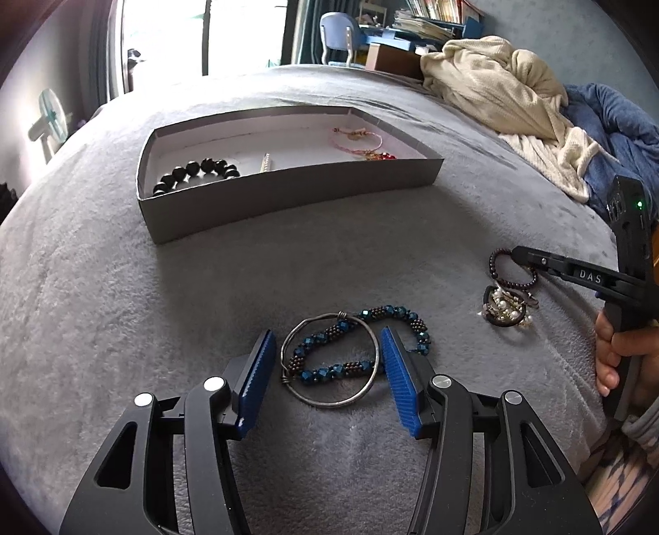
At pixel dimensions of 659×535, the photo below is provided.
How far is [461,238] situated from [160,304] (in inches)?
9.20

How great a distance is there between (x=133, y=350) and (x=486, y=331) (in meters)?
0.201

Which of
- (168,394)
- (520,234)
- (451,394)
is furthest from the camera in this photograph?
(520,234)

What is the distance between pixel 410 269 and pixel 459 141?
18.09 inches

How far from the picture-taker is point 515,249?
200mm

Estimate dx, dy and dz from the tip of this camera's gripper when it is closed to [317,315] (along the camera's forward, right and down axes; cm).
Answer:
(0.1, -0.6, -1.2)

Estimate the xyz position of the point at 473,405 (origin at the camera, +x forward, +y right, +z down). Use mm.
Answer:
(65, 47, 44)

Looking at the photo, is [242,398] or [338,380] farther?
[338,380]

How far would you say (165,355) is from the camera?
0.327ft

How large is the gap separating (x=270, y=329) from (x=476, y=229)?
0.701ft

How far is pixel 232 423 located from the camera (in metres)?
0.061

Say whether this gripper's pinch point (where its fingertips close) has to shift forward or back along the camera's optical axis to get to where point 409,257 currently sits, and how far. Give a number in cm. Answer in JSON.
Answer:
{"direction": "forward", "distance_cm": 4.4}

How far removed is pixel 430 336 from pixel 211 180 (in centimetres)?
21.6

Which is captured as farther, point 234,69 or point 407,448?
point 234,69

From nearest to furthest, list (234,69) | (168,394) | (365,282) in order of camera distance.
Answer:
(168,394)
(365,282)
(234,69)

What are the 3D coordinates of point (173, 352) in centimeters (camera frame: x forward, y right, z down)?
(10.2, -7.6, 3.9)

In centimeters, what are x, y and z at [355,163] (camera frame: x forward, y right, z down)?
(18.7, 2.0, -8.6)

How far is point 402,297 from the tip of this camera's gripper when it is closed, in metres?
0.051

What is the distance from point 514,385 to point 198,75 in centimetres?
294.2

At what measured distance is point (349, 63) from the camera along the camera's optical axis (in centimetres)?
107.4

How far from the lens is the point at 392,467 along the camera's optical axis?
7.7 cm

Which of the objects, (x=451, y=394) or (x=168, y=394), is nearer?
(x=451, y=394)

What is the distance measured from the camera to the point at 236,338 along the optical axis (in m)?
0.114

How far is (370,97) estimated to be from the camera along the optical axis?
574 mm

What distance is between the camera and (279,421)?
8.9cm

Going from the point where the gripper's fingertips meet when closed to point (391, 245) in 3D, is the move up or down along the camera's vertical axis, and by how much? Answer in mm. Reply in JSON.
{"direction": "up", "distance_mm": 54}

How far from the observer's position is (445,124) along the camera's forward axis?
1.899 ft
